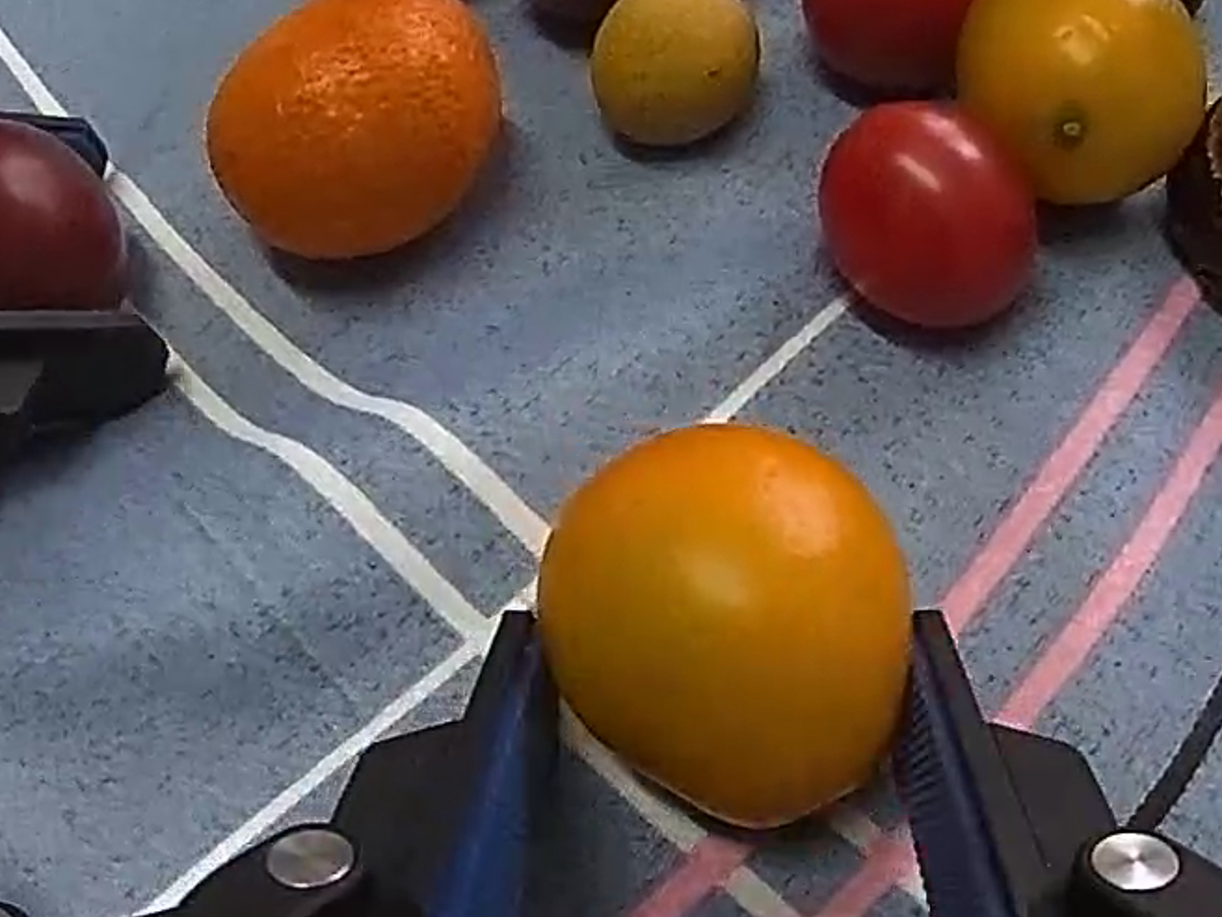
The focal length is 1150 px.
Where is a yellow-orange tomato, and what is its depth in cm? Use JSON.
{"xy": [722, 616], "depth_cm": 10.0}
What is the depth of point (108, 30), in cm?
19.8
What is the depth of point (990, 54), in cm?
14.9
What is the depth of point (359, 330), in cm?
15.7
